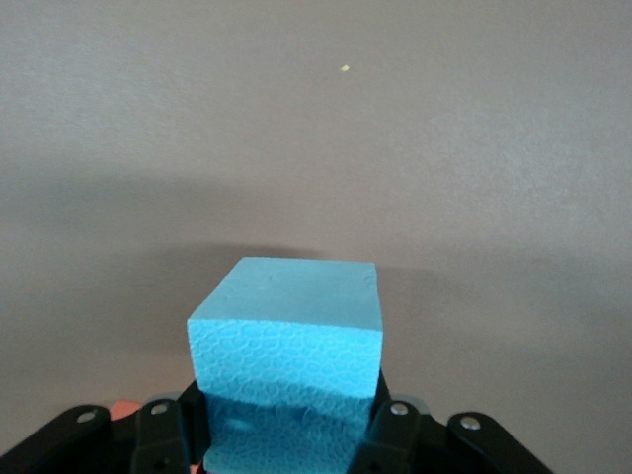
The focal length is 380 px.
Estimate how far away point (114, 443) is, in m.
0.104
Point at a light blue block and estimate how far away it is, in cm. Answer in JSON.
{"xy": [286, 335], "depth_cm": 11.3}
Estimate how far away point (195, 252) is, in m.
0.225
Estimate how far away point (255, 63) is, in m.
0.208
